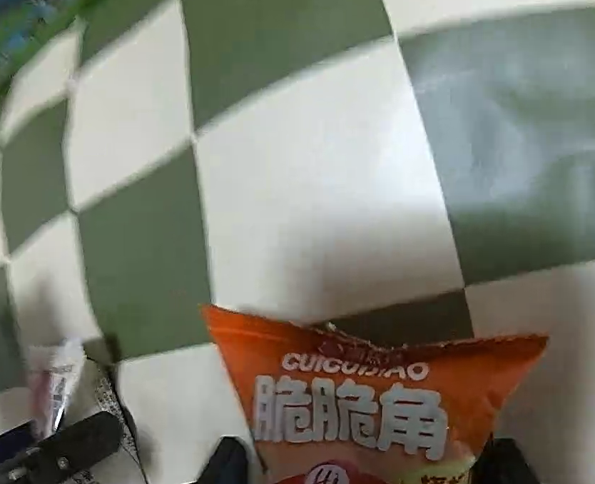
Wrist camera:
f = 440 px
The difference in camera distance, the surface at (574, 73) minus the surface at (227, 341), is -45 mm.
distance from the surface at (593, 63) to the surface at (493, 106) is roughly 34 mm
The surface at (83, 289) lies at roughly 193 mm from the camera.
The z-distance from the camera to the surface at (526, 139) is 107 mm.
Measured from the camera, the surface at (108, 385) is 181 mm away.
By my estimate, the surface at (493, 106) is 113 mm from the camera.
